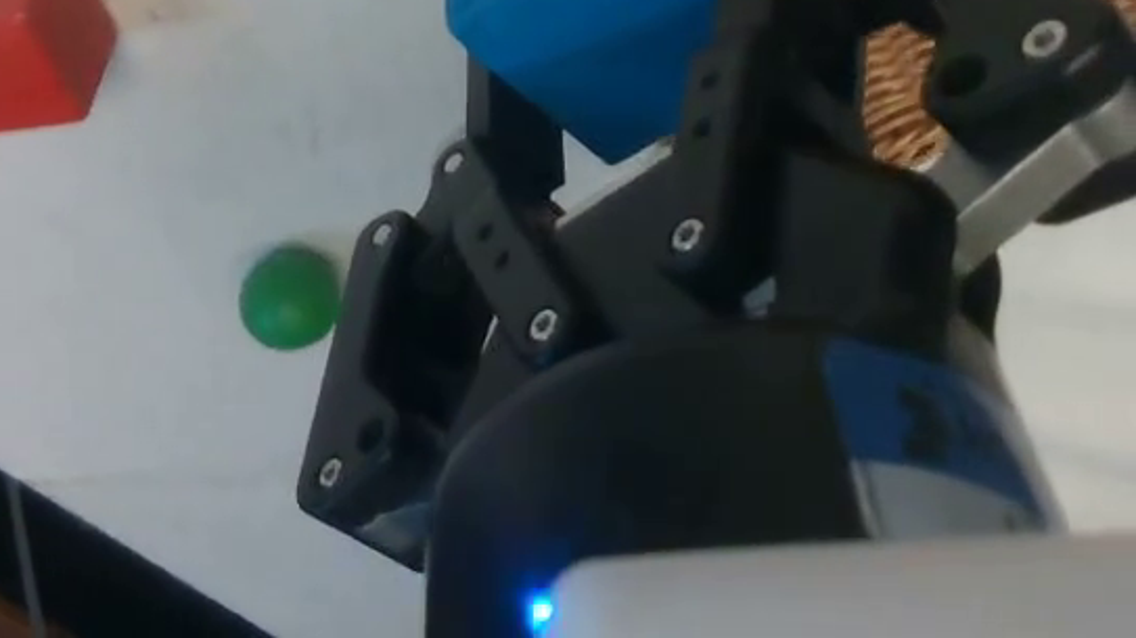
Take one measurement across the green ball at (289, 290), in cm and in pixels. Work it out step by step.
Real span ≈ 4.5 cm
Edge pixels: (289, 245), (289, 350)
Span in the image = 350 − 245 = 105 px
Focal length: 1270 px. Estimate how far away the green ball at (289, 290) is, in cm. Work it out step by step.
Distance from the camera = focal length × real span ÷ span in the image = 1270 × 4.5 ÷ 105 = 54.4 cm
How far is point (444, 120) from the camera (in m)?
0.499
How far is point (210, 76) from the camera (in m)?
0.487
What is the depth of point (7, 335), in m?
0.617
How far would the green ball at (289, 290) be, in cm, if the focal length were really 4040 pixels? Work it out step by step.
Distance from the camera = focal length × real span ÷ span in the image = 4040 × 4.5 ÷ 105 = 173.1 cm
